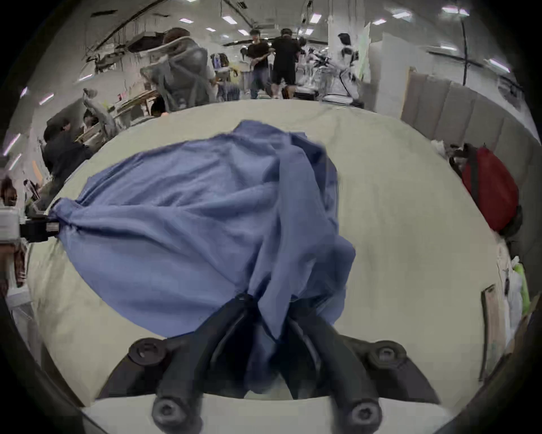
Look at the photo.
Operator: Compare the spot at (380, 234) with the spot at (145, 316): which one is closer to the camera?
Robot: The spot at (145, 316).
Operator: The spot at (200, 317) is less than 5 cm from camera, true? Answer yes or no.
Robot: No.
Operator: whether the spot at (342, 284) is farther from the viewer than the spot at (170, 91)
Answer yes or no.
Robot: No.
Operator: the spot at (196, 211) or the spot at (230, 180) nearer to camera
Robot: The spot at (196, 211).
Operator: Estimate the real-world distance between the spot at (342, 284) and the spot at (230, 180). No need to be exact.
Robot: Approximately 16 cm.
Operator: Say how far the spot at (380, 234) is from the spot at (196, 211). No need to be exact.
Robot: Approximately 19 cm.
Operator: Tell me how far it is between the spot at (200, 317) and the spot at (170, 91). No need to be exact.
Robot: Approximately 141 cm.
